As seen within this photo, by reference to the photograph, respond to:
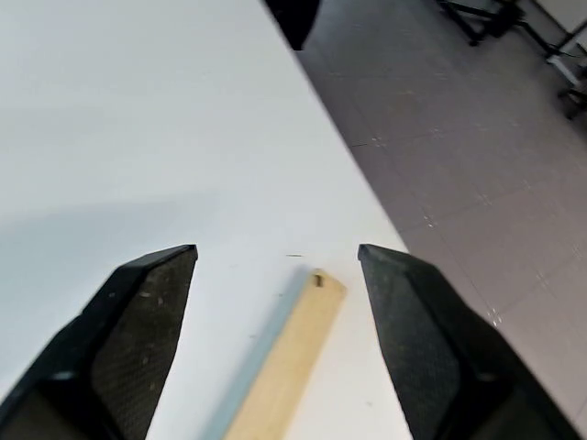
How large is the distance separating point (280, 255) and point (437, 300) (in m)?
0.118

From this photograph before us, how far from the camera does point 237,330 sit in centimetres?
14.7

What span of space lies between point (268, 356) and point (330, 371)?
0.036 metres

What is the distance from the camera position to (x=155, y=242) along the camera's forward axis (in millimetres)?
154

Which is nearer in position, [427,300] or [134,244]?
[427,300]

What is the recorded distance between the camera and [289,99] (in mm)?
236

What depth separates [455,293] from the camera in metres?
0.064

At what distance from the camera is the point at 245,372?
0.459 feet

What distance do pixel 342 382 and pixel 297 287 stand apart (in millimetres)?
57

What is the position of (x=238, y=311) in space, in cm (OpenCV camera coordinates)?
(-2.7, 4.1, 15.2)

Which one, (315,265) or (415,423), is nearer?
(415,423)

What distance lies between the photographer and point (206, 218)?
0.555ft

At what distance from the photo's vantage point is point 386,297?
0.261 feet

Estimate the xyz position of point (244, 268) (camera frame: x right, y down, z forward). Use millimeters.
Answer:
(-26, 19, 163)

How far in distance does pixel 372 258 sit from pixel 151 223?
12.5cm

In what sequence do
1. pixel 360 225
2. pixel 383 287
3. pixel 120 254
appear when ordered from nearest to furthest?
pixel 383 287 → pixel 120 254 → pixel 360 225

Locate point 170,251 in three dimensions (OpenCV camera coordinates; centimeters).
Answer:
(-3.8, 0.5, 9.0)

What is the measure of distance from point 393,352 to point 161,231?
134mm

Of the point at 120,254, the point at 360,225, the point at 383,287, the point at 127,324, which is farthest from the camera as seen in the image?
the point at 360,225

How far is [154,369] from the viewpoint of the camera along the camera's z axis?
0.070 meters

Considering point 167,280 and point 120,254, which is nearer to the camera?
point 167,280

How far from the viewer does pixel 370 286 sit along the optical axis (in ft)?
0.304

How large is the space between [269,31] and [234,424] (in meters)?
0.323
